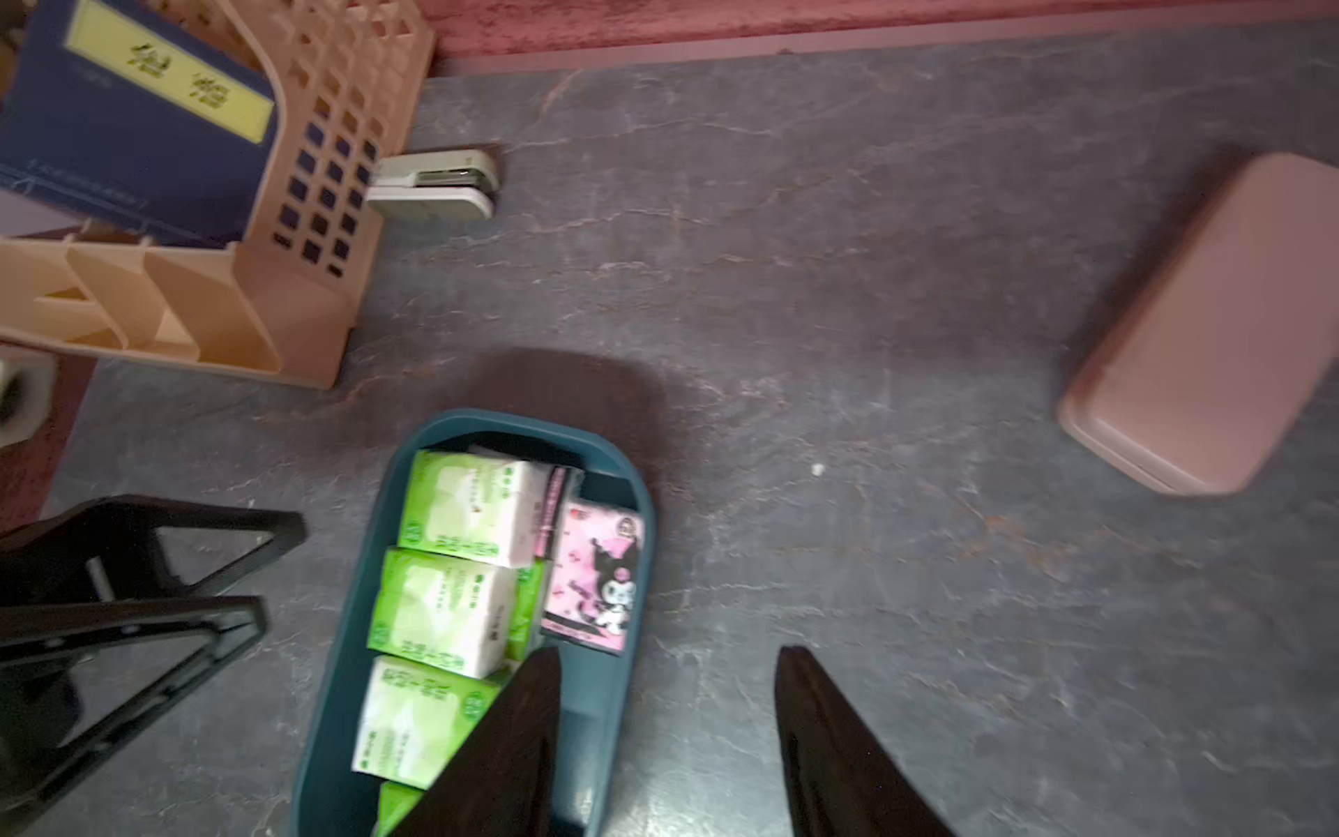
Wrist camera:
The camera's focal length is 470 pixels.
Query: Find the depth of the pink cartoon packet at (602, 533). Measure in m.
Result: 0.27m
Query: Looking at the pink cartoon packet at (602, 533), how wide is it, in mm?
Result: 49mm
